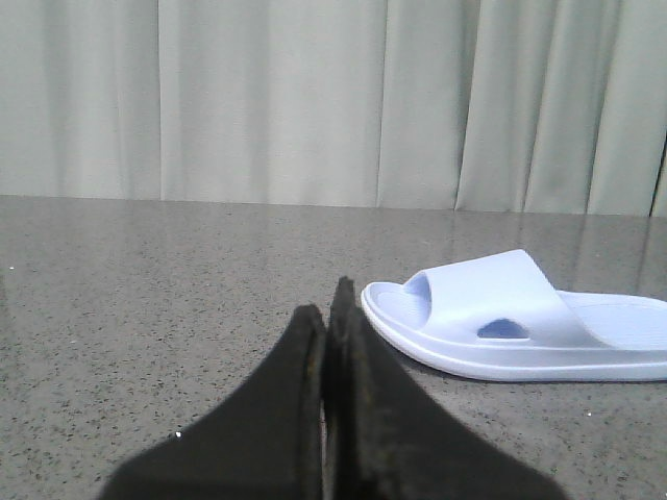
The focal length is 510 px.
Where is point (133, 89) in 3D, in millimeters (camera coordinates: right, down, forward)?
(-277, -191, 712)

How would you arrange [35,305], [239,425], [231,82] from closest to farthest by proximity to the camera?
[239,425] → [35,305] → [231,82]

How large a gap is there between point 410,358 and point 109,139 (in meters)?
0.577

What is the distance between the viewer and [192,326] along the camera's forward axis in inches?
14.85

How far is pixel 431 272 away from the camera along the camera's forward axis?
0.386 metres

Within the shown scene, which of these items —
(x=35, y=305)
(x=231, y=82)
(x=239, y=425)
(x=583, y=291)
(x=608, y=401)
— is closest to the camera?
(x=239, y=425)

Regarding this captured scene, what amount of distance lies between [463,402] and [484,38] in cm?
53.3

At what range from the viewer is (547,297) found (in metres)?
0.323

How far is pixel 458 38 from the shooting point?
2.286ft

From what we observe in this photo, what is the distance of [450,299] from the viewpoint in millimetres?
346

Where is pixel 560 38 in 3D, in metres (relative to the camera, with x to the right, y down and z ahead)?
(0.304, -0.254, 0.695)

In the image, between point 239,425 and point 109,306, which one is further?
point 109,306

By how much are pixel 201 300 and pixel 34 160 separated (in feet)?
1.569

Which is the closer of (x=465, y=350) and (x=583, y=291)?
(x=465, y=350)

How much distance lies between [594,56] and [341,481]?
0.785m

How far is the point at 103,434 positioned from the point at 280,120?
53.3 centimetres

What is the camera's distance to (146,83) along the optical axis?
2.329ft

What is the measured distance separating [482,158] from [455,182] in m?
0.049

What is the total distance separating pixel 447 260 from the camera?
1.790 feet

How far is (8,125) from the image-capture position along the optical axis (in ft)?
2.376

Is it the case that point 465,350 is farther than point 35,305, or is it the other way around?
point 35,305

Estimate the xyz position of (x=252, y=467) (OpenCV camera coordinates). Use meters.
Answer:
(-0.009, 0.027, 0.058)

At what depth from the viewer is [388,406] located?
0.077 m
